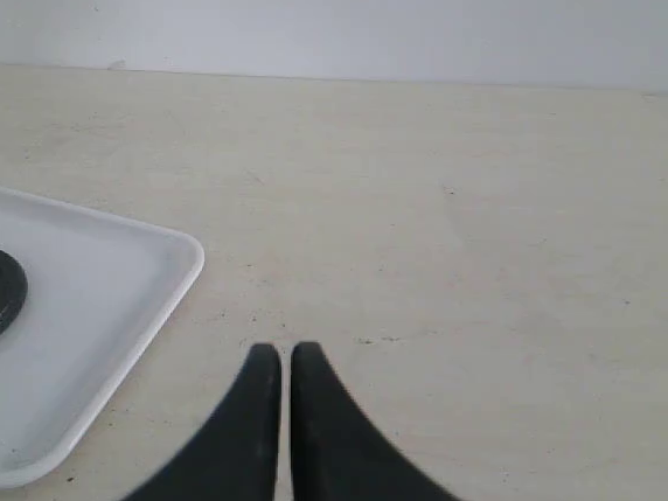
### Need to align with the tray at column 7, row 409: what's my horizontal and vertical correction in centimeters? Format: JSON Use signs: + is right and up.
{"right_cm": -14.5, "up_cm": -12.1}

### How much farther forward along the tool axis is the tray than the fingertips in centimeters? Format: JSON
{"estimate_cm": 14.9}

